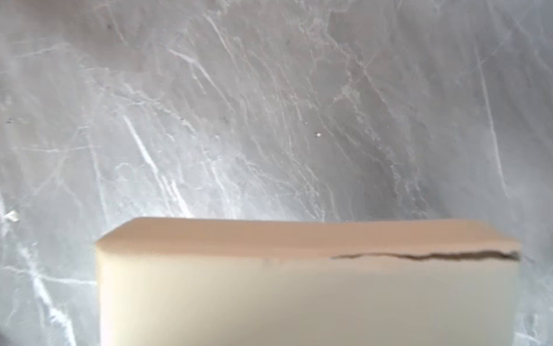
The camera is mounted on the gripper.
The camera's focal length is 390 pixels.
I need the actual distance from the surface at [150, 292] to the surface at [229, 289], not the on-screen one. Approximately 0.016 metres
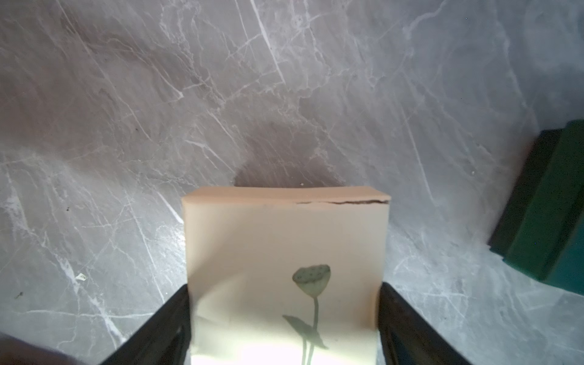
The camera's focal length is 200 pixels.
I need the actual distance from the surface at [100, 217] to the surface at [288, 351], not the on-screen one. Approximately 0.157 metres
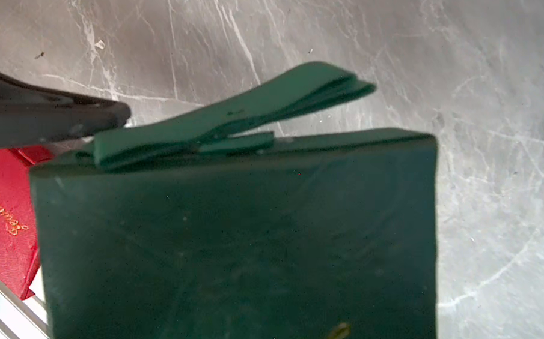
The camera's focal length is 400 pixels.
I need the actual distance from the surface at [476, 299] to the surface at [103, 21], not the on-screen one. Approximately 0.295 metres
